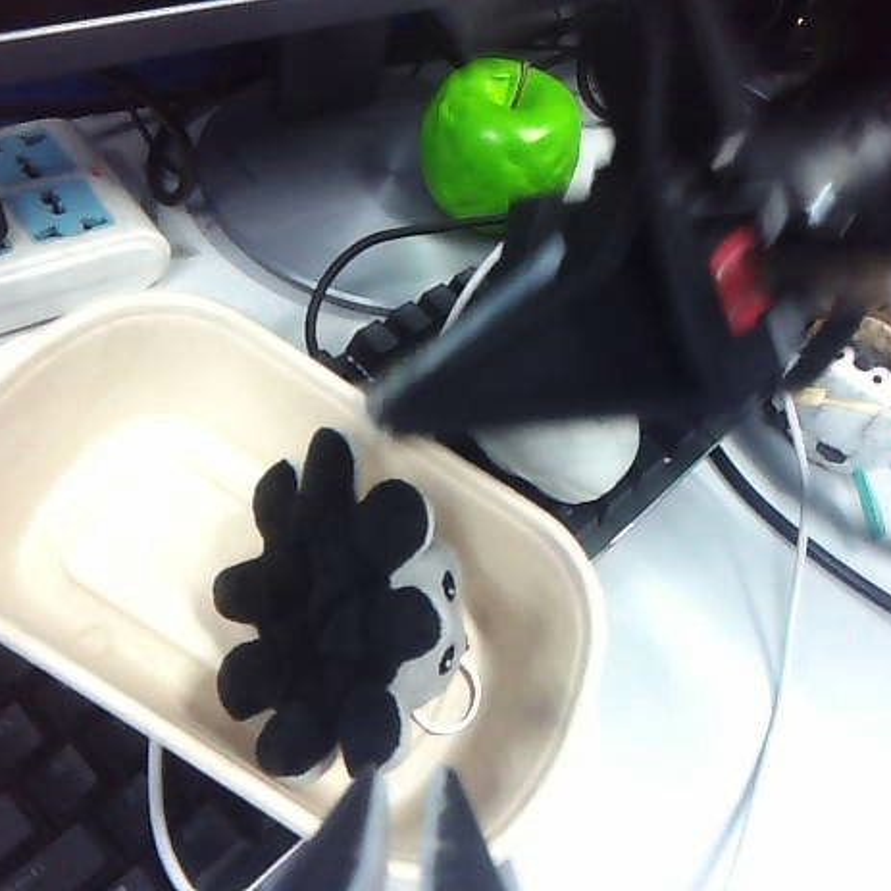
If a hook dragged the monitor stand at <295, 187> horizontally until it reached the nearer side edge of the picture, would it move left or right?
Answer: left
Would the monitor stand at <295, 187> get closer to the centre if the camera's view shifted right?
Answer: no
